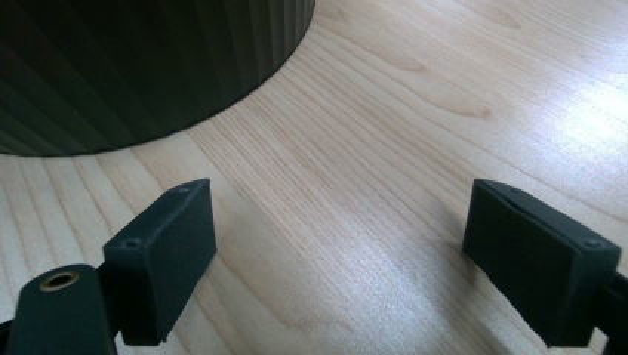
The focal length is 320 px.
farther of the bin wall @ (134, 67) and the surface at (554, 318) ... bin wall @ (134, 67)
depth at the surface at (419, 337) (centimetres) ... 9.0
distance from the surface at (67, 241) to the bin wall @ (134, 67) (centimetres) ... 6.1
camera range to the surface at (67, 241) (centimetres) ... 10.4
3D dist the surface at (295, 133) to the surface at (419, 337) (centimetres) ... 8.0
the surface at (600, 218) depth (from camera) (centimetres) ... 10.7
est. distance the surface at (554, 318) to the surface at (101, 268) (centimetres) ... 8.6
